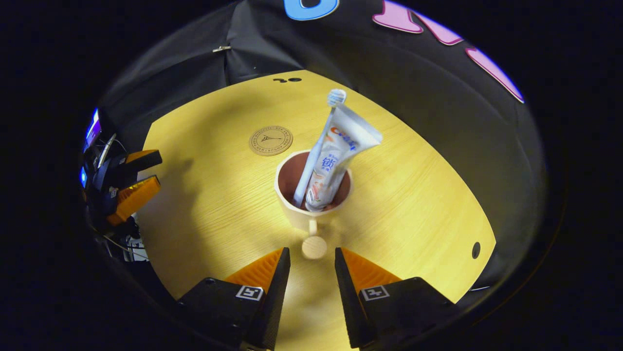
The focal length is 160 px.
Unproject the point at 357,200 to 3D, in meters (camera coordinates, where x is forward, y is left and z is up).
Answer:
(0.242, -0.073, -0.038)

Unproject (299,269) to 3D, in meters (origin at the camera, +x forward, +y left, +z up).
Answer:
(0.180, 0.017, -0.138)

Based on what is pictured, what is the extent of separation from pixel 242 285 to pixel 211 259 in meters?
0.164

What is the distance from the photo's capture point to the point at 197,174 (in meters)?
0.251

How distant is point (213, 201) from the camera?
0.737 ft

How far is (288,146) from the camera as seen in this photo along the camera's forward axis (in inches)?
11.73

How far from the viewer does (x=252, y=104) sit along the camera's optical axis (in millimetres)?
387

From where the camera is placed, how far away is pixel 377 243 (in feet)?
0.666

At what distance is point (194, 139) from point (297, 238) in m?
0.364

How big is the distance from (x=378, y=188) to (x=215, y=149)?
341mm

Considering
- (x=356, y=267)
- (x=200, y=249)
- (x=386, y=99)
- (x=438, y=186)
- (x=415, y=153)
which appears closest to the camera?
(x=356, y=267)

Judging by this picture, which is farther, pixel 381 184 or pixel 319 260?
pixel 381 184

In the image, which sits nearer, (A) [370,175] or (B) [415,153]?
(A) [370,175]

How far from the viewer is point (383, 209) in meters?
0.235

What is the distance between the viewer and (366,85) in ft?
1.296

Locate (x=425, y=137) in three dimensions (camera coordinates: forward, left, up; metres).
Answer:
(0.343, -0.323, 0.135)

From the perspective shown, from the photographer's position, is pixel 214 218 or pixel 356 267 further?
pixel 214 218

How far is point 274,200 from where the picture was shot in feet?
0.772

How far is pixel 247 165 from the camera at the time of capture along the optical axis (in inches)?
10.53

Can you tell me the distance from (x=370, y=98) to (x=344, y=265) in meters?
0.535

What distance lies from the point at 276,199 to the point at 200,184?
157 millimetres

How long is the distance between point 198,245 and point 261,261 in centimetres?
15.9

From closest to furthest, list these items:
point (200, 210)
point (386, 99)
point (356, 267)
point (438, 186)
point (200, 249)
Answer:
point (356, 267), point (200, 249), point (200, 210), point (438, 186), point (386, 99)
